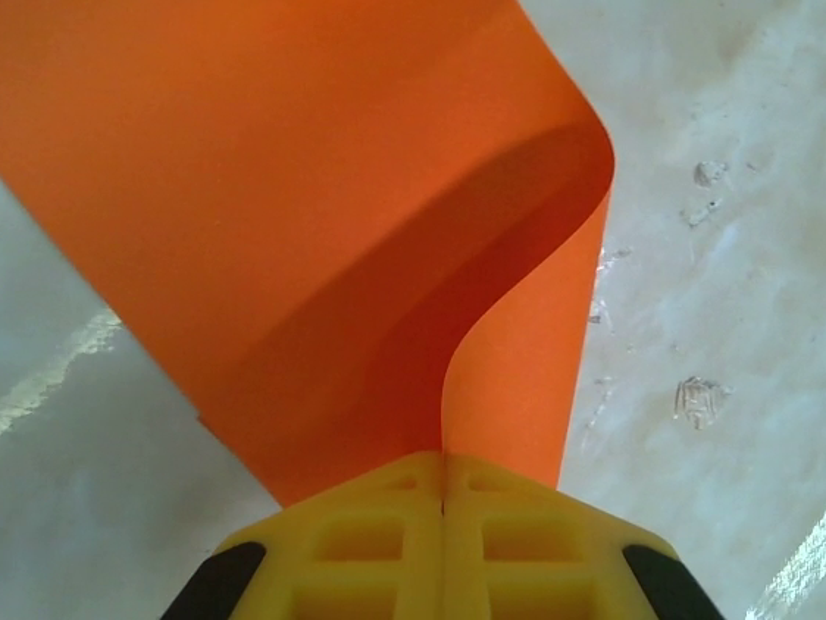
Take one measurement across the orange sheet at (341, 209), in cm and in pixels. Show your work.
Actual size: about 11.1 cm
Edge pixels: (28, 209), (604, 209)
Apparent size = 604 - 28 = 576 px
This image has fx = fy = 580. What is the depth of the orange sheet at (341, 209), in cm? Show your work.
Distance from the camera = focal length * actual size / apparent size = 580 * 11.1 / 576 = 11.2 cm
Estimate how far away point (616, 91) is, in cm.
13.0
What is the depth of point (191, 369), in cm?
10.4
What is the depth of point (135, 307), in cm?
10.0
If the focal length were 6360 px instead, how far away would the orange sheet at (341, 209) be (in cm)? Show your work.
Distance from the camera = focal length * actual size / apparent size = 6360 * 11.1 / 576 = 122.6 cm
